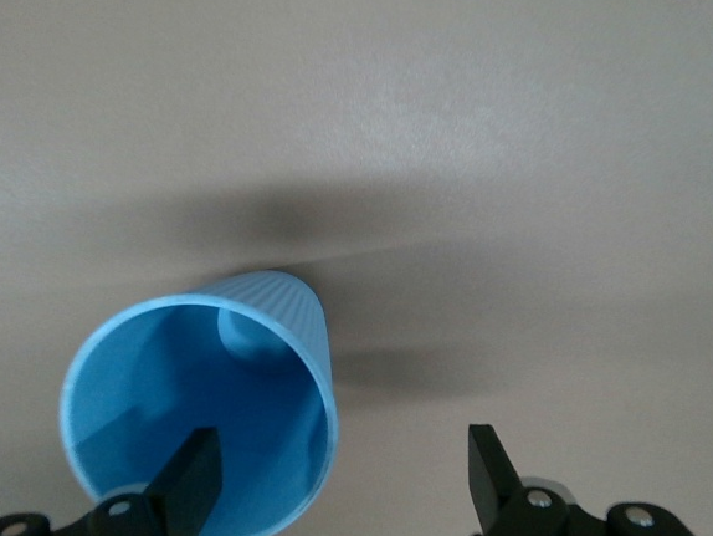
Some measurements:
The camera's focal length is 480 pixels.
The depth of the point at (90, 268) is 25 cm.
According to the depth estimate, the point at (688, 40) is 22 cm from the camera.
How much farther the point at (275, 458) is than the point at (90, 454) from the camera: 3 cm.
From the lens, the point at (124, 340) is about 17 cm away.
